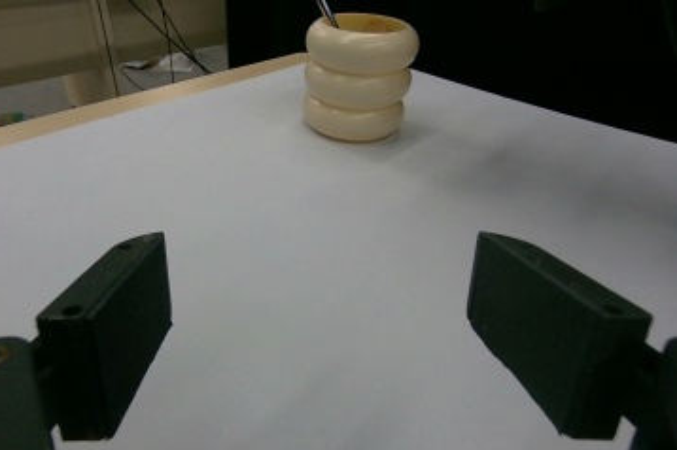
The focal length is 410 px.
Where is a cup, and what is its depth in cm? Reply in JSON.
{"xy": [358, 78], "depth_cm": 36.1}
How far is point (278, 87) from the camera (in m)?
0.515
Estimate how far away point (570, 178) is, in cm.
36.9
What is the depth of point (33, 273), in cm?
25.0
